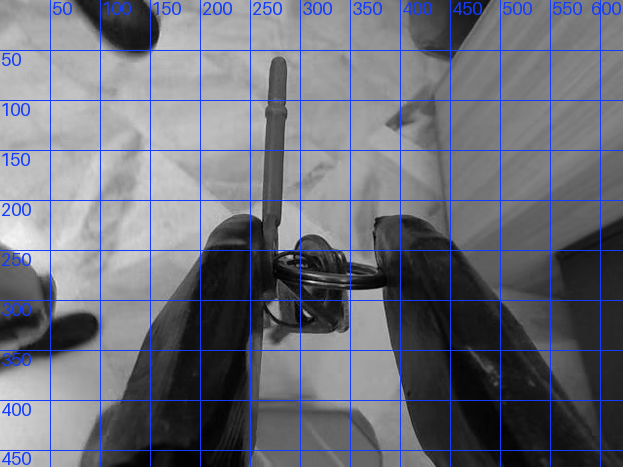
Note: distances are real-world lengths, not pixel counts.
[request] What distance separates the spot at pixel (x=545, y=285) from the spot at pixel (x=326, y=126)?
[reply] As the crow flies, the spot at pixel (x=545, y=285) to the spot at pixel (x=326, y=126) is 71.9 cm.
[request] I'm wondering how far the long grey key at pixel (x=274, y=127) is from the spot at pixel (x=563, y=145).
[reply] In the real scene, the spot at pixel (x=563, y=145) and the long grey key at pixel (x=274, y=127) are separated by 69.9 cm, point to point.
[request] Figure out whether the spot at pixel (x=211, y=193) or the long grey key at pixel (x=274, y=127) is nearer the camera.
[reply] Of the spot at pixel (x=211, y=193) and the long grey key at pixel (x=274, y=127), the one nearer the lens is the long grey key at pixel (x=274, y=127).
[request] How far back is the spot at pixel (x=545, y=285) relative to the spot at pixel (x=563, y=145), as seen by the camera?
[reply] Behind the spot at pixel (x=563, y=145), at a greater camera distance, sits the spot at pixel (x=545, y=285), by 32.2 cm.
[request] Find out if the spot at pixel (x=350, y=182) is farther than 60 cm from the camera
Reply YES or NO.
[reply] YES
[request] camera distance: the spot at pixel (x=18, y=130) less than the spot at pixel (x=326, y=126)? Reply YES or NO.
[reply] YES
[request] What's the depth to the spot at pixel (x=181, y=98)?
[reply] The camera sees the spot at pixel (x=181, y=98) at a depth of 107.6 cm.
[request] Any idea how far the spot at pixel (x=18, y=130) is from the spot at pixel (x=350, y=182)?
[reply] As the crow flies, the spot at pixel (x=18, y=130) to the spot at pixel (x=350, y=182) is 82.4 cm.
